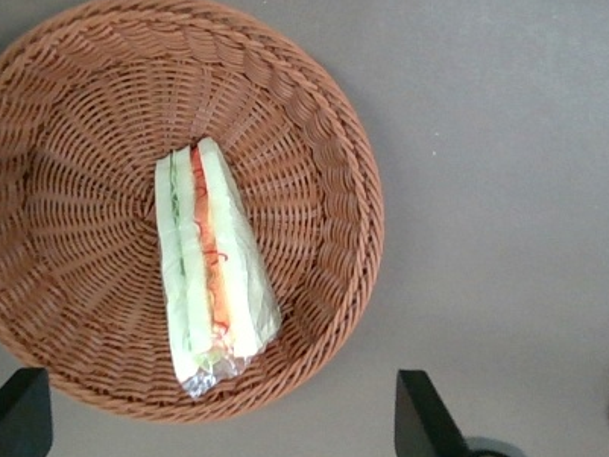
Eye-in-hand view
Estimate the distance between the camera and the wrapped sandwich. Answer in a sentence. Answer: It's roughly 33.5 centimetres from the lens.
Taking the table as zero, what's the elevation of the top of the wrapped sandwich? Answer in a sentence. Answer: It reaches 13.0 centimetres.
